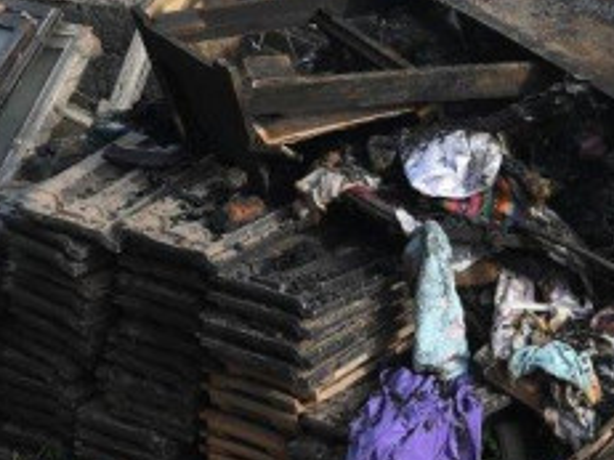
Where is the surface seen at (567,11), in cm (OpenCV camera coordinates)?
(91, -76, 506)

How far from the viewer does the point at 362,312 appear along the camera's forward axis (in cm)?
405

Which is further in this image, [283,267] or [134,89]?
[134,89]

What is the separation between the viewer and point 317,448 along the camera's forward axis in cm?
387

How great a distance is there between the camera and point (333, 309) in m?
3.98

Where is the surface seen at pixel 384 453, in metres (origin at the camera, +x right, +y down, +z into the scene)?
(0.20, 0.56, 3.72)

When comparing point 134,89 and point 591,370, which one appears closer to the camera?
point 591,370

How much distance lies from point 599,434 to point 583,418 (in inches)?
4.2

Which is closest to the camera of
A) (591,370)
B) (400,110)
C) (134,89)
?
(591,370)

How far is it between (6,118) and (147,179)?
2270 mm

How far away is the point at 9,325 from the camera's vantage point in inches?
183

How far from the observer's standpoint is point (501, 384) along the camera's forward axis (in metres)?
3.95

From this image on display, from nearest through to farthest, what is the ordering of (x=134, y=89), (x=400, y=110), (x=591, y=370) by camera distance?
(x=591, y=370), (x=400, y=110), (x=134, y=89)

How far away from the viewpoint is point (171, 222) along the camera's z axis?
436cm

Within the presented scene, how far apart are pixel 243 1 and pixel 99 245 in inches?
53.5

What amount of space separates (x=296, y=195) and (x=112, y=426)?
85 centimetres

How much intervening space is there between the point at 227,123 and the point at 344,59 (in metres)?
0.71

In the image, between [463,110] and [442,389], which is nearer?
[442,389]

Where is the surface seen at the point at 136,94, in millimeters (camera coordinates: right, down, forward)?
(-800, -648, 7147)

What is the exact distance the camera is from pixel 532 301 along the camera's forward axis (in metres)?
4.13

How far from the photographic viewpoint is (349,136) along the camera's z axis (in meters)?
4.59

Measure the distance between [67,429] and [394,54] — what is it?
5.14 feet

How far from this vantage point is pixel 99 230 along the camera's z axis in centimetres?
429
